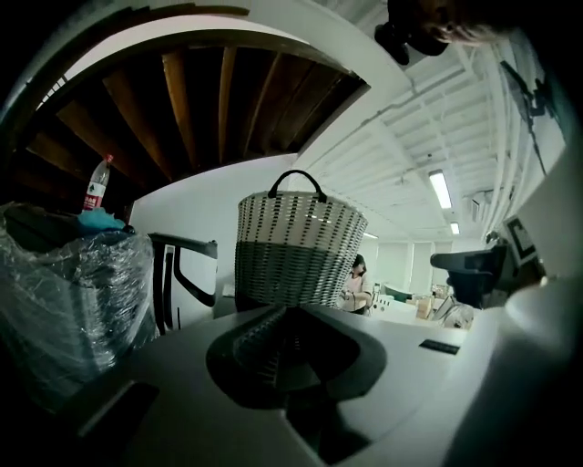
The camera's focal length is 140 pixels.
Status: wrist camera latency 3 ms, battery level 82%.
(1) What's the depth of point (263, 135) in this frame (centimeters)? Just the number.
Solution: 128.6
(2) Between point (197, 172) and point (291, 207), which is further from where the shot was taken?
Solution: point (197, 172)
(3) Between point (263, 135) and the spot at (296, 245), what's the distance (centimeters)? Just the number.
Solution: 149.7
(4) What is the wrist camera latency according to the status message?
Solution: The wrist camera latency is 3 ms.
(5) is the spot at (296, 245) nearer to camera compared to point (391, 122)
Return a boolean.
Solution: True
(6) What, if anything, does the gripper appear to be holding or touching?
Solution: A two-tone woven basket
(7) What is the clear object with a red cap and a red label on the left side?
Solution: It is a plastic bottle.
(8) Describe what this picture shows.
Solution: A wide-angle view of an indoor workspace shows a woven basket with a dark handle in front of the gripper, a plastic-wrapped bundle with a bottle above it on the left, a dark chair, a person in the background, and a white ceiling with lights and pipes.
